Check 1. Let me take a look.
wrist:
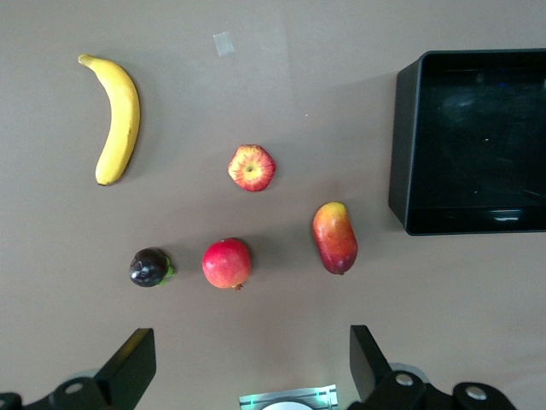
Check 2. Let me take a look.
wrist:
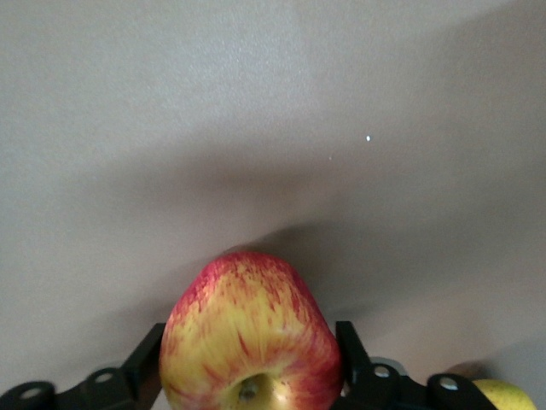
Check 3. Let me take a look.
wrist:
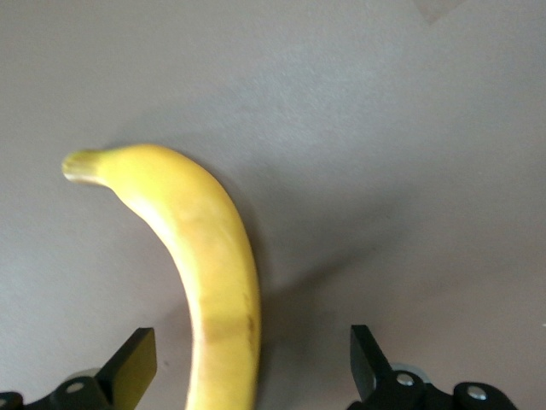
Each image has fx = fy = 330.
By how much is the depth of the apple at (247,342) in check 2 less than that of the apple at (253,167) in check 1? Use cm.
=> 36.4
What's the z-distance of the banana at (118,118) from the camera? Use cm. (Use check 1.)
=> 48.2
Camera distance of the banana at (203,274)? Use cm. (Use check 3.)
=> 15.5
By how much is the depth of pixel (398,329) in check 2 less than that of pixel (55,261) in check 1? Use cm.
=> 39.4
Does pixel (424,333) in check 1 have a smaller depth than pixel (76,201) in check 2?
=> no
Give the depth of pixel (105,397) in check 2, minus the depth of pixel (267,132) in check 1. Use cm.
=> -42.4
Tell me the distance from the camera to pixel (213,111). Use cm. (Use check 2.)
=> 14.8
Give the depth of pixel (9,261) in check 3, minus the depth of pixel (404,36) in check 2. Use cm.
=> 4.6
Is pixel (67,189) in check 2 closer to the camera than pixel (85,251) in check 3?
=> yes
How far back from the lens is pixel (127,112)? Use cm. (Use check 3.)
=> 17.8
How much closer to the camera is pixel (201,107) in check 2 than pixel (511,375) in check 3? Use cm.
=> 3.9
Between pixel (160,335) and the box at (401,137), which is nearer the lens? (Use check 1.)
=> box at (401,137)
